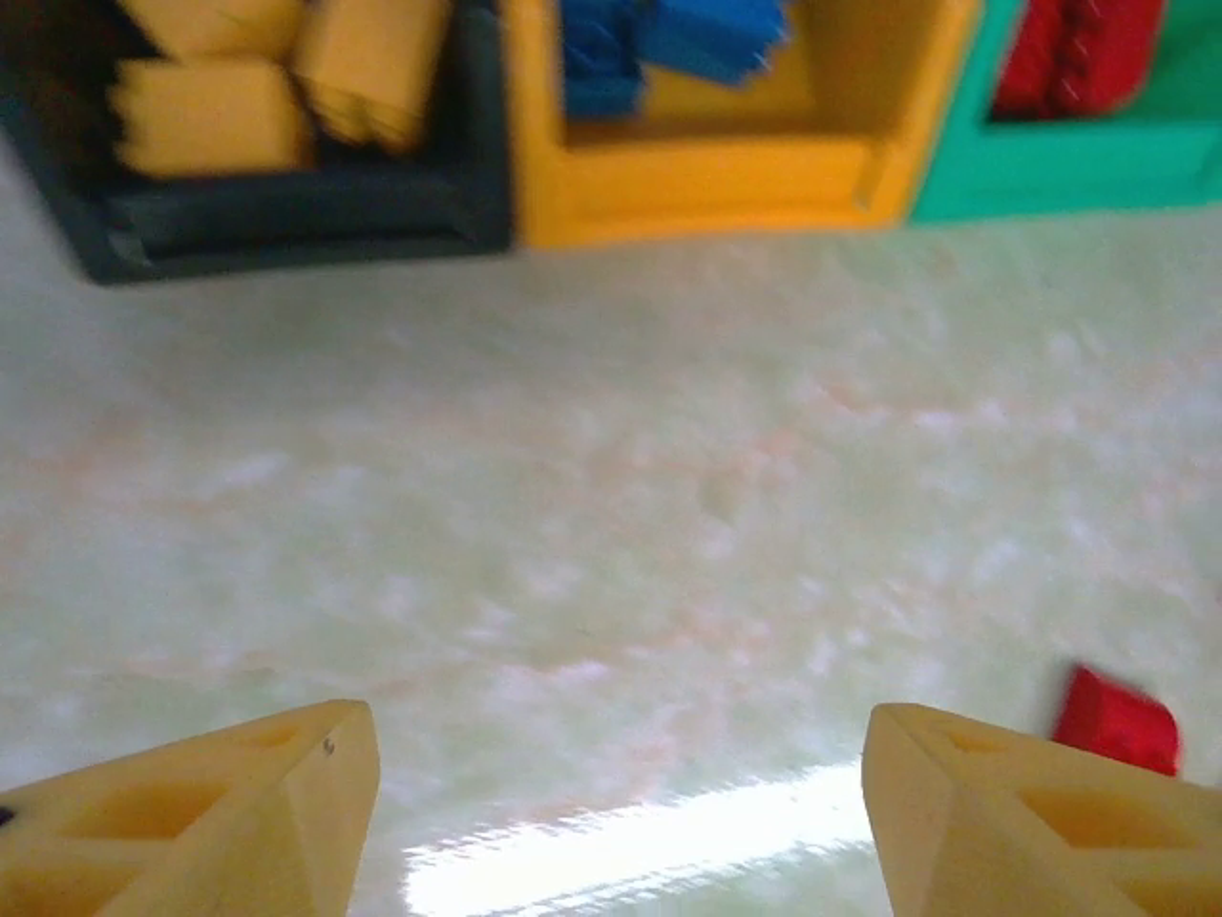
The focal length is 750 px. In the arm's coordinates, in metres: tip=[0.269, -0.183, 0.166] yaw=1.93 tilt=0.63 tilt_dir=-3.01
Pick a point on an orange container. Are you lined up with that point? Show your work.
Orange container: pixel (825, 144)
Spot straight below the gripper: (547, 595)
Gap right in the image ≈ 0.076 m
Gap up in the image ≈ 0.134 m
Image right, in the arm's axes = (cos(yaw), sin(yaw)) = (cos(1.93), sin(1.93)) = (-0.352, 0.936)
Image up, in the arm's axes = (-sin(yaw), cos(yaw)) = (-0.936, -0.352)
Move = gap right × image right + gap up × image up = 0.076 × (-0.352, 0.936) + 0.134 × (-0.936, -0.352) = (-0.152, 0.024) m
Goal = tip + move = (0.269, -0.183) + (-0.152, 0.024) = (0.117, -0.159) m
Length of the move = √((-0.152)² + 0.024²) = 0.154 m
Lined up (within 0.02 m)? 0.154 ≥ 0.02, so no
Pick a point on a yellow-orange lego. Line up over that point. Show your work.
Yellow-orange lego: pixel (210, 115)
Spot straight below the gripper: (547, 595)
Gap right in the image ≈ -0.098 m
Gap up in the image ≈ 0.134 m
Image right, in the arm's axes = (cos(yaw), sin(yaw)) = (cos(1.93), sin(1.93)) = (-0.352, 0.936)
Image up, in the arm's axes = (-sin(yaw), cos(yaw)) = (-0.936, -0.352)
Move = gap right × image right + gap up × image up = -0.098 × (-0.352, 0.936) + 0.134 × (-0.936, -0.352) = (-0.091, -0.139) m
Goal = tip + move = (0.269, -0.183) + (-0.091, -0.139) = (0.178, -0.322) m
Length of the move = √((-0.091)² + (-0.139)²) = 0.166 m
Already lined up (within 0.02 m)? 0.166 ≥ 0.02, so no
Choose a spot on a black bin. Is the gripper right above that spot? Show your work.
Black bin: pixel (440, 201)
Spot straight below the gripper: (547, 595)
Gap right in the image ≈ -0.034 m
Gap up in the image ≈ 0.111 m
Image right, in the arm's axes = (cos(yaw), sin(yaw)) = (cos(1.93), sin(1.93)) = (-0.352, 0.936)
Image up, in the arm's axes = (-sin(yaw), cos(yaw)) = (-0.936, -0.352)
Move = gap right × image right + gap up × image up = -0.034 × (-0.352, 0.936) + 0.111 × (-0.936, -0.352) = (-0.092, -0.071) m
Goal = tip + move = (0.269, -0.183) + (-0.092, -0.071) = (0.177, -0.254) m
Length of the move = √((-0.092)² + (-0.071)²) = 0.116 m
Lined up (within 0.02 m)? 0.116 ≥ 0.02, so no
